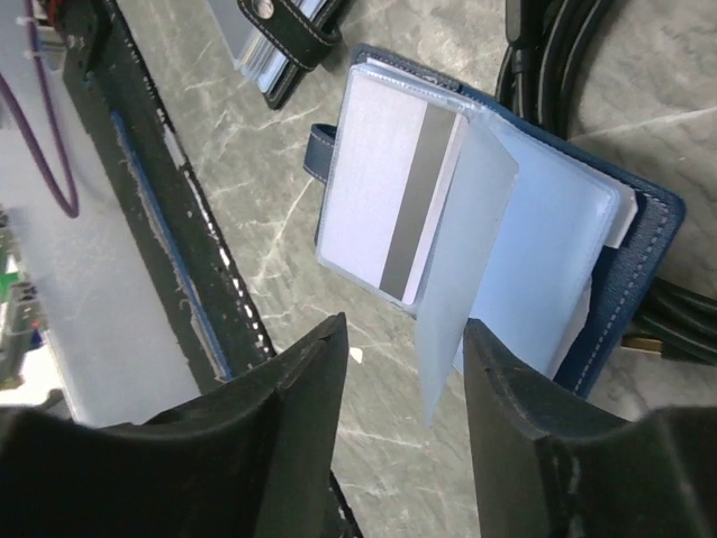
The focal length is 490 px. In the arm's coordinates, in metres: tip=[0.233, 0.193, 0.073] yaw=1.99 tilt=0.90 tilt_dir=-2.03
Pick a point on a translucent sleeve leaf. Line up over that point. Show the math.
Translucent sleeve leaf: pixel (464, 224)
Where the gripper would land: (450, 307)
Error right in the image ≈ 0.004 m
Error up in the image ≈ 0.030 m
Image right, in the arm's axes = (cos(yaw), sin(yaw)) = (cos(1.99), sin(1.99)) = (-0.407, 0.913)
Image up, in the arm's axes = (-sin(yaw), cos(yaw)) = (-0.913, -0.407)
Move = error right × image right + error up × image up = 0.004 × (-0.407, 0.913) + 0.030 × (-0.913, -0.407) = (-0.029, -0.009) m
Goal = tip + move = (0.233, 0.193) + (-0.029, -0.009) = (0.204, 0.184) m
Distance to move = √((-0.029)² + (-0.009)²) = 0.030 m
Lined up before the move (within 0.02 m)? 0.030 ≥ 0.02, so no
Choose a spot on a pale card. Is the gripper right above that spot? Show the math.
Pale card: pixel (386, 179)
Where the gripper would land: (450, 307)
Error right in the image ≈ -0.049 m
Error up in the image ≈ 0.042 m
Image right, in the arm's axes = (cos(yaw), sin(yaw)) = (cos(1.99), sin(1.99)) = (-0.407, 0.913)
Image up, in the arm's axes = (-sin(yaw), cos(yaw)) = (-0.913, -0.407)
Move = error right × image right + error up × image up = -0.049 × (-0.407, 0.913) + 0.042 × (-0.913, -0.407) = (-0.018, -0.062) m
Goal = tip + move = (0.233, 0.193) + (-0.018, -0.062) = (0.215, 0.131) m
Distance to move = √((-0.018)² + (-0.062)²) = 0.065 m
Lined up (within 0.02 m)? 0.065 ≥ 0.02, so no
